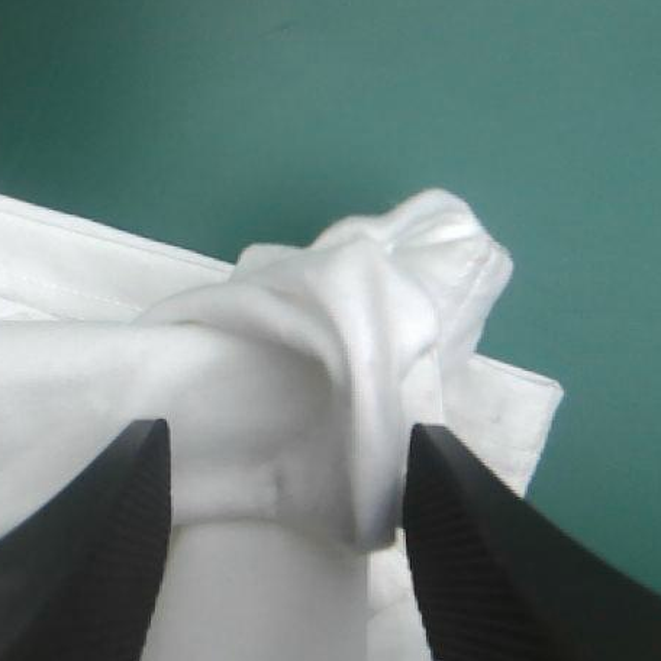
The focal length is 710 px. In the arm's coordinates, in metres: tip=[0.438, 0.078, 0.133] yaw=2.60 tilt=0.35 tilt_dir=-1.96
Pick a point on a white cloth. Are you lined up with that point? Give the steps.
White cloth: pixel (80, 337)
Going straight down, the gripper lands at: (289, 459)
Offset right in the image ~ -0.043 m
Offset up in the image ~ 0.021 m
Image right, in the arm's axes = (cos(yaw), sin(yaw)) = (cos(2.60), sin(2.60)) = (-0.857, 0.516)
Image up, in the arm's axes = (-sin(yaw), cos(yaw)) = (-0.516, -0.857)
Move = offset right * image right + offset up * image up = -0.043 * (-0.857, 0.516) + 0.021 * (-0.516, -0.857) = (0.026, -0.040) m
Goal = tip + move = (0.438, 0.078) + (0.026, -0.040) = (0.464, 0.038) m
Distance to move = sqrt(0.026**2 + (-0.040)**2) = 0.048 m
Lined up (within 0.02 m)? 0.048 >= 0.02, so no
